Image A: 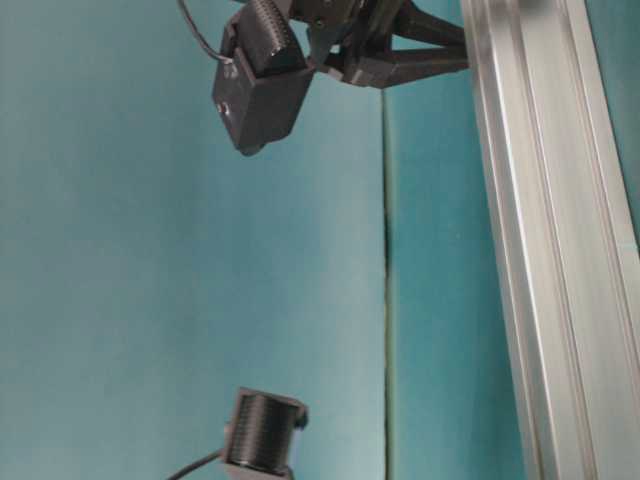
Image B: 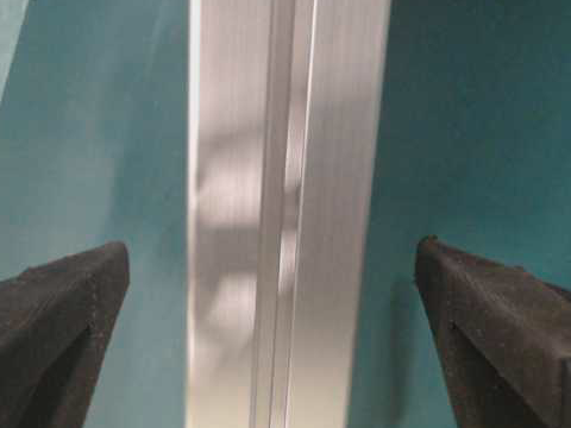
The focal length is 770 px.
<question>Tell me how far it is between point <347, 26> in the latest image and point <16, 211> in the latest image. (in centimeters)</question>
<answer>9.0 cm or so.</answer>
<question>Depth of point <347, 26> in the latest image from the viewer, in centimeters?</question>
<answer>That's 13.7 cm.</answer>
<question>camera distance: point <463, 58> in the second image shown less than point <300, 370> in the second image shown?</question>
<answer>No.</answer>
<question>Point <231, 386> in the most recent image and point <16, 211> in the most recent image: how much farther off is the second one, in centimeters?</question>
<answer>4.0 cm farther.</answer>
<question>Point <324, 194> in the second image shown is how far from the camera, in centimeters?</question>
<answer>13.6 cm.</answer>
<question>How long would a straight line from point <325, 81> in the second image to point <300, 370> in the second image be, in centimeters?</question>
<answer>It comes to 5.2 cm.</answer>
